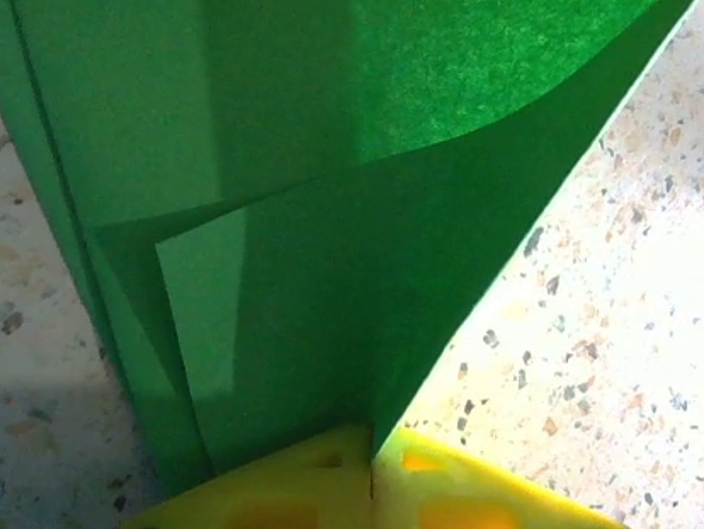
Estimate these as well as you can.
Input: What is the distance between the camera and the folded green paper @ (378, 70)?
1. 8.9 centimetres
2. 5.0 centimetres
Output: 1.
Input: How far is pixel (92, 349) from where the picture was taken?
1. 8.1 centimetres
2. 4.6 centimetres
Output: 1.
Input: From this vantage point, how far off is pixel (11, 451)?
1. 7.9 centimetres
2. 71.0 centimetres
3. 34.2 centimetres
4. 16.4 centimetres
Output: 1.
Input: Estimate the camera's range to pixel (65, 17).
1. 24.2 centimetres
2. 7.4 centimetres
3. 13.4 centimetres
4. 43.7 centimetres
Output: 2.
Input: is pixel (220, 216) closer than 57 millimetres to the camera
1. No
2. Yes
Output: 1.
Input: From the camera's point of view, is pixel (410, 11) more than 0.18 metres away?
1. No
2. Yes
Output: 1.
